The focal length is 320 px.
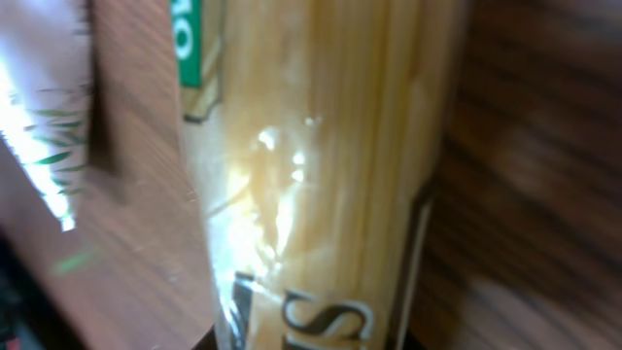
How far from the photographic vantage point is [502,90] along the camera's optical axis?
0.08m

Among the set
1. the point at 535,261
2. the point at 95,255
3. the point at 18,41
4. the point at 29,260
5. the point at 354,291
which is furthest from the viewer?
the point at 29,260

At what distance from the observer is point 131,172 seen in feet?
0.59

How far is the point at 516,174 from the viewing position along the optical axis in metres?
0.08

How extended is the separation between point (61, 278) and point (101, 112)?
21.9cm

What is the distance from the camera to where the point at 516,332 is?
0.09 m

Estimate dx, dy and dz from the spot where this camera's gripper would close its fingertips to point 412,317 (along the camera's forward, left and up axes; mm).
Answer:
(15, -37, -16)

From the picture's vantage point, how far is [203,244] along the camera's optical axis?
162 millimetres

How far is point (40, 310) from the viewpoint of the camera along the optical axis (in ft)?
1.05

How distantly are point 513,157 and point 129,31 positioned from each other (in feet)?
0.53

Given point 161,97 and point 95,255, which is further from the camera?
point 95,255

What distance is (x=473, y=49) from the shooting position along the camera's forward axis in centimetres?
7.8

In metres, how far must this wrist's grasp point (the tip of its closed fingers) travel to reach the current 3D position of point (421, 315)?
0.04

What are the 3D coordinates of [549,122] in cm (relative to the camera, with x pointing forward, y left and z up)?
(7.4, -5.8, 1.2)

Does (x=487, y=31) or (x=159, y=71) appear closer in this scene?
(x=487, y=31)

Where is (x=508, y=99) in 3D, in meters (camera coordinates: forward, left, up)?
(0.077, -0.050, 0.018)

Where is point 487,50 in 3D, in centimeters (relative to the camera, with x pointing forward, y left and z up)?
(7.7, -4.4, 3.0)

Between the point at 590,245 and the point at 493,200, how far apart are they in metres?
0.02

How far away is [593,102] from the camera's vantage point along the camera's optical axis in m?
0.07

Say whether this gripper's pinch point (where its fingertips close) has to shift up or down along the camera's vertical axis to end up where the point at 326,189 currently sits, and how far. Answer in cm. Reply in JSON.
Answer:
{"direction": "up", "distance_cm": 3.2}

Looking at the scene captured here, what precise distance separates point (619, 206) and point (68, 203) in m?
0.21

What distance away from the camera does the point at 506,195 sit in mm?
84

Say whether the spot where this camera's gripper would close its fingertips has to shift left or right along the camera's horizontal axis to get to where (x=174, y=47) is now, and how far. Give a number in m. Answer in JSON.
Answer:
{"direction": "left", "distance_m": 0.056}

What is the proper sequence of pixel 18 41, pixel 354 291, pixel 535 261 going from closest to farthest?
pixel 354 291
pixel 535 261
pixel 18 41

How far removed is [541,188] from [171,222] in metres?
0.17

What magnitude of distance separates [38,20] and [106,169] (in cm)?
9.0

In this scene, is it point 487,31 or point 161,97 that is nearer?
point 487,31
